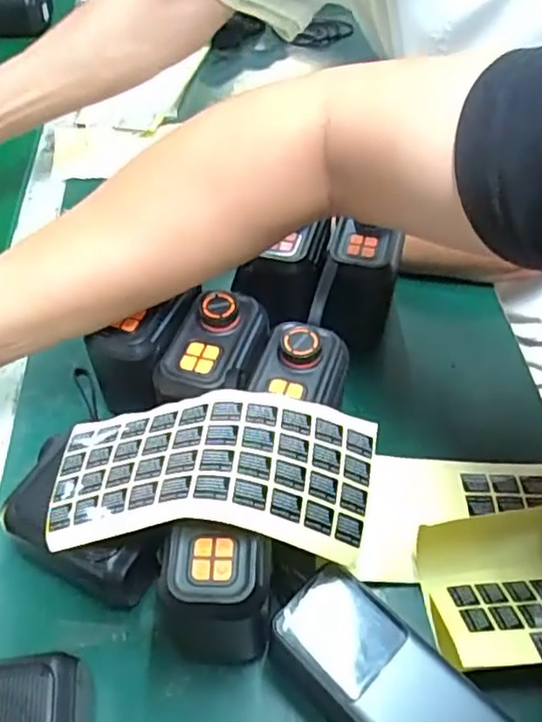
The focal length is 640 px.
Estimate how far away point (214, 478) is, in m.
0.333
